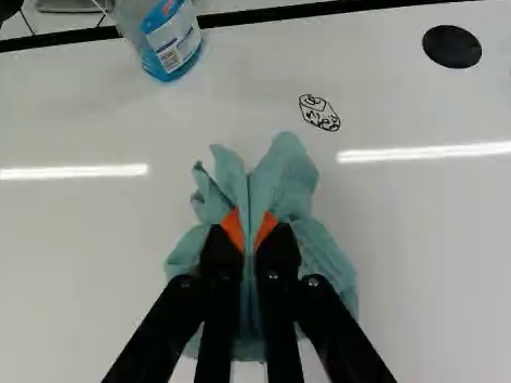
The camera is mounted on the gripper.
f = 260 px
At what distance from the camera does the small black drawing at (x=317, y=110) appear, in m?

Somewhere near 0.392 meters.

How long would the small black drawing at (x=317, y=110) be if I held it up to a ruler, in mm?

It's 70 millimeters long.

